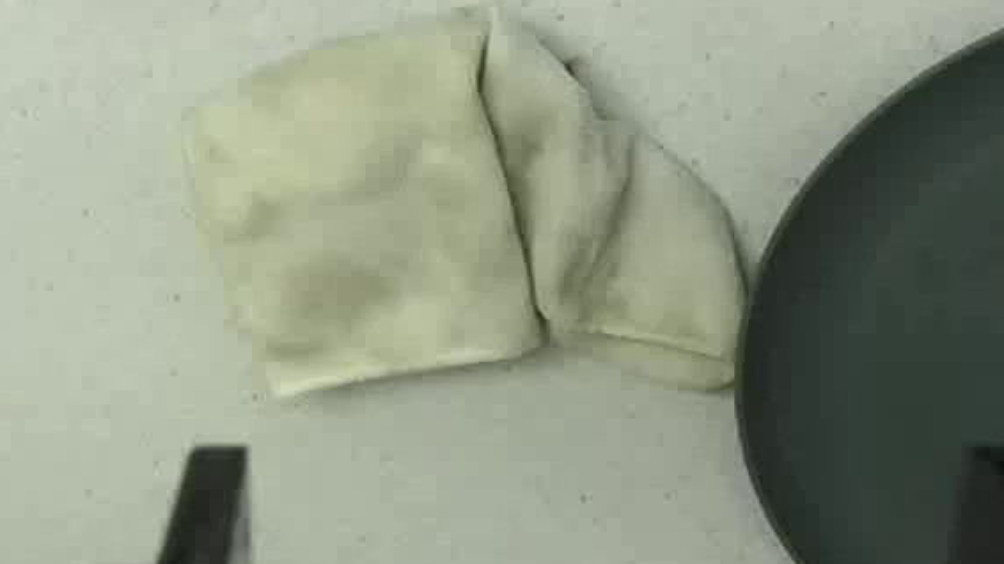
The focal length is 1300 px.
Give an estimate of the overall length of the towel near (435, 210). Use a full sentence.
At its longest, the towel near (435, 210) measures roughly 18.6 cm.
